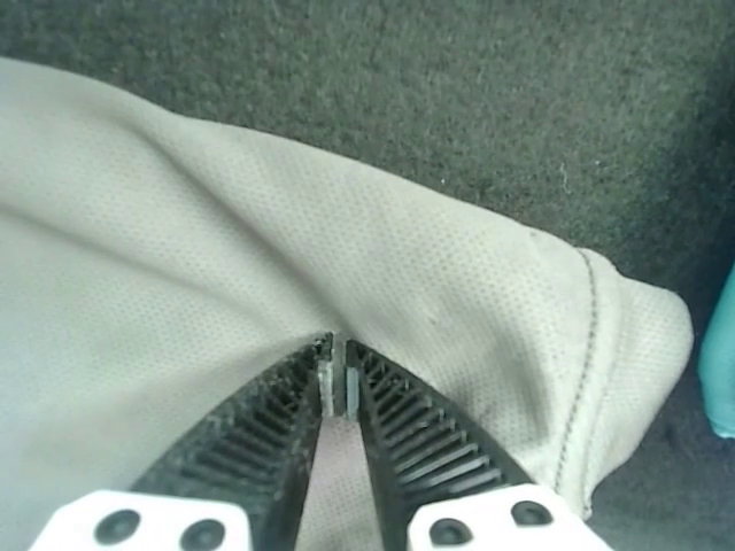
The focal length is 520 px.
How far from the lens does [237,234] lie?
0.13 m

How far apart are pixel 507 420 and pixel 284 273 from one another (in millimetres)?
65

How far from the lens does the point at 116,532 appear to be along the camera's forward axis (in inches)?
2.88

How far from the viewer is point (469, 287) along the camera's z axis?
0.12m

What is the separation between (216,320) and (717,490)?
0.14 metres

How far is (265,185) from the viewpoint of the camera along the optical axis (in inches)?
4.76

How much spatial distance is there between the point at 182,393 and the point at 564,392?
0.309ft

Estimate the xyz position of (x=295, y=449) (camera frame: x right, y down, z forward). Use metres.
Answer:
(-0.015, 0.032, 0.095)

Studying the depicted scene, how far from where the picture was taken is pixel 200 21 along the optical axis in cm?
12.4

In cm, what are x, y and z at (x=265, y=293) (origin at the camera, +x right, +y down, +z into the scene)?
(-2.8, 0.4, 13.1)

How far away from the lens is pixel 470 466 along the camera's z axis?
9.0cm

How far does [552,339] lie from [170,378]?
9.4 centimetres

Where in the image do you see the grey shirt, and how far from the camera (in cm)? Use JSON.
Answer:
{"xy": [172, 253], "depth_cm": 12.7}

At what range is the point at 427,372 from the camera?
132mm

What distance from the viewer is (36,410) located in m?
0.13
